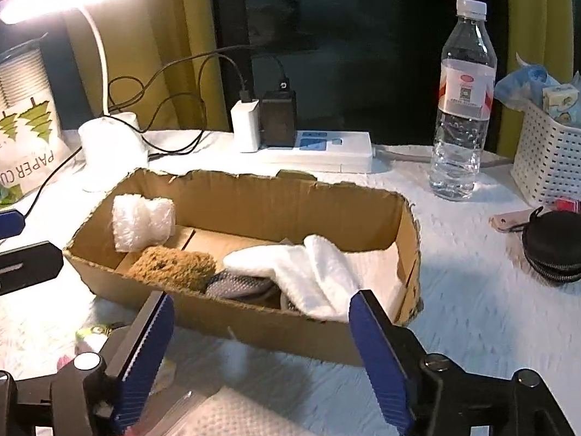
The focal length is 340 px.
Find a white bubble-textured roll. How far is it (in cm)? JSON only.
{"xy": [142, 222], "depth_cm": 28.3}
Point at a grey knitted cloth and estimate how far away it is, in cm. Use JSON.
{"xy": [236, 286], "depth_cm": 25.9}
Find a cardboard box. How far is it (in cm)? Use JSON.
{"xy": [244, 318], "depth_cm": 19.6}
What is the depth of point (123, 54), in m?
0.524
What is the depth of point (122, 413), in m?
0.064
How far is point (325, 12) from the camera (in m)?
0.732
